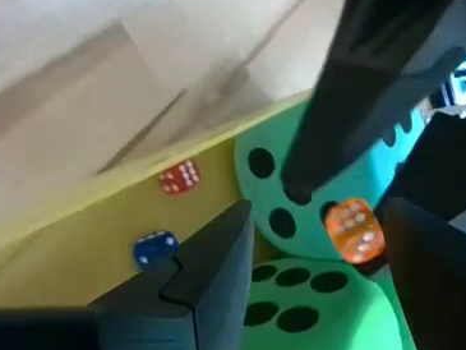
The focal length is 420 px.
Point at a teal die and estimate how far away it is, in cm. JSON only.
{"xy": [289, 213], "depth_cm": 21.3}
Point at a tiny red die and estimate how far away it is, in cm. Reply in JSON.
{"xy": [179, 179], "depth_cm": 19.4}
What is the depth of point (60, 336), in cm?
3.7
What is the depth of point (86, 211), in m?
0.160
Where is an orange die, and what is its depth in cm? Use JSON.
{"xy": [351, 225], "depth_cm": 12.6}
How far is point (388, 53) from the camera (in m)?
0.102
